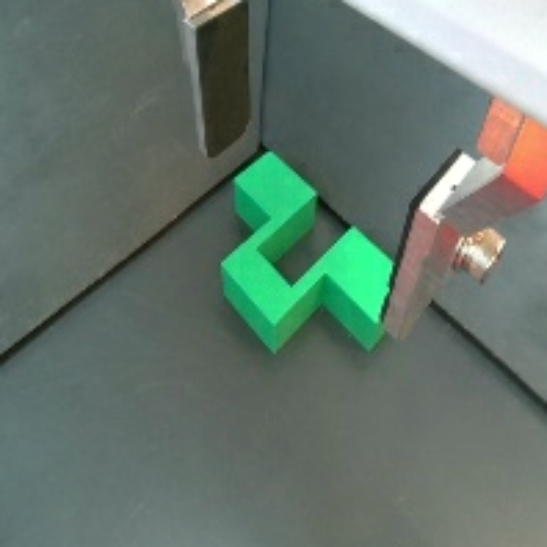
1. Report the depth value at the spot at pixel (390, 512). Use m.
The camera is 0.276 metres from the spot at pixel (390, 512).
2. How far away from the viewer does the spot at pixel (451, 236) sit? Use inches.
4.5 inches from the camera.
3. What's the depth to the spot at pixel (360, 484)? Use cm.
I'd say 28.5 centimetres.
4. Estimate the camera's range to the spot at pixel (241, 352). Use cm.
33.5 centimetres from the camera.
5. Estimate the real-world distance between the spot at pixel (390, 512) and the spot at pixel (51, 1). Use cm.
Best guess: 37.4 centimetres.
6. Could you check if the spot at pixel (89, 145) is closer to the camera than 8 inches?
No
